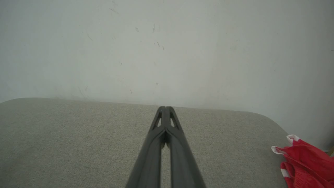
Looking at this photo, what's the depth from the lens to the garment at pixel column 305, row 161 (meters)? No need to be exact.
Maybe 0.23 m.
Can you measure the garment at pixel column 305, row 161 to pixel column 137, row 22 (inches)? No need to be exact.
roughly 23 in
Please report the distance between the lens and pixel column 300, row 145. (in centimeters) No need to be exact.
The camera is 24 cm from pixel column 300, row 145.
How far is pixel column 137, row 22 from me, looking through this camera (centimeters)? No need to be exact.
Approximately 47 cm.
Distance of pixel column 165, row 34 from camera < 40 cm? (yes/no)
No.
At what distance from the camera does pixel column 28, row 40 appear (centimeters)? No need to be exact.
Maybe 55 cm.
